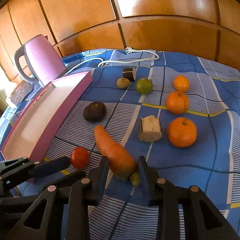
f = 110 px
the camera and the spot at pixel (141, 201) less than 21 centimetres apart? Yep.
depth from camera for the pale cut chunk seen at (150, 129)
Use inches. 5.2 inches, roughly.
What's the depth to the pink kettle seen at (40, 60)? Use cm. Roughly 32.1 centimetres from the viewpoint.
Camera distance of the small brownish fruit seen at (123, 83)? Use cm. 23.7 centimetres, roughly.
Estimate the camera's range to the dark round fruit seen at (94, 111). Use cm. It's 18.6 centimetres away.
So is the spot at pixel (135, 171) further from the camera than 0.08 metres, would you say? Yep.
